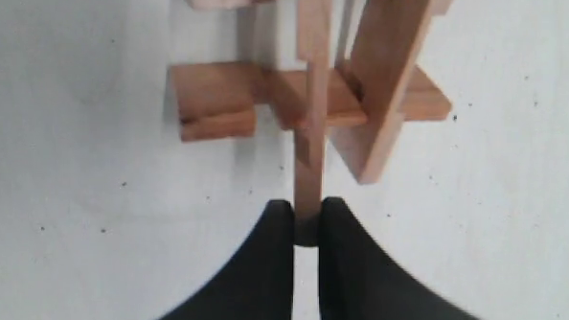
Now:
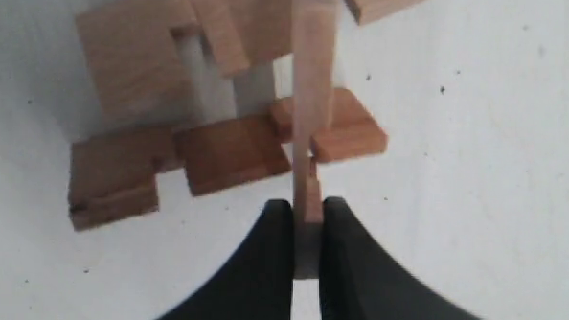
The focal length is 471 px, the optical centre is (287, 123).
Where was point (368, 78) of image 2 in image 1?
hidden
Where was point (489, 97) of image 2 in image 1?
[489, 133]
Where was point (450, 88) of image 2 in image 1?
[461, 118]
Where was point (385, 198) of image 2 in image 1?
[389, 212]
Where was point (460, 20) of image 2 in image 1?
[479, 57]
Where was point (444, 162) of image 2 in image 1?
[444, 187]
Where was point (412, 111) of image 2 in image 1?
[427, 131]
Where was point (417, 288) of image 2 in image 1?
on the gripper
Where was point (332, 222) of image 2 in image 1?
on the gripper
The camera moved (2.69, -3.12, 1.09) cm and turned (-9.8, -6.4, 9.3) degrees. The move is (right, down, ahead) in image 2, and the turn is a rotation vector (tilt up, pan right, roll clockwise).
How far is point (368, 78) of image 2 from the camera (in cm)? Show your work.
In image 1: hidden, so can't triangulate
Estimated depth ≈ 13.9 cm
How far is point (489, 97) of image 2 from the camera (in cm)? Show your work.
In image 1: (489, 133)
Lens distortion: small
Without the rotation = (489, 133) rotated by (9.8, 6.4, -9.3) degrees = (551, 10)
Disparity in y = 10 − 97 = -87 px
Pixels from centre = 10 − 123 = -113 px
Depth = (focal length × move down − pixels from centre × move ahead) ÷ disparity = (471 × (-3.12) − (-113) × 1.09) ÷ (-87) = (-1469.52 − (-123.17)) ÷ (-87) = -1346.35 ÷ (-87) = 15.5 cm
